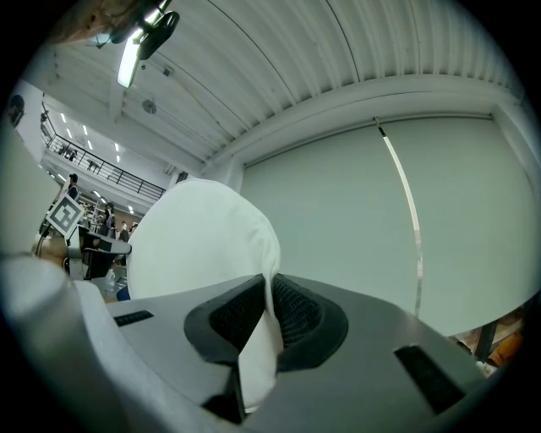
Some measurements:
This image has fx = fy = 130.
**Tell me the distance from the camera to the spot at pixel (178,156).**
around 1911 mm

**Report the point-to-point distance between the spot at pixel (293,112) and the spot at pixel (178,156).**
around 2063 mm

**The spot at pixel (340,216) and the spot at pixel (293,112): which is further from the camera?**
the spot at pixel (293,112)

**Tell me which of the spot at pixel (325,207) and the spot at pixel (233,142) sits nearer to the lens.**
the spot at pixel (325,207)

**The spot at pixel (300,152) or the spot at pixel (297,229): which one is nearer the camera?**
the spot at pixel (297,229)

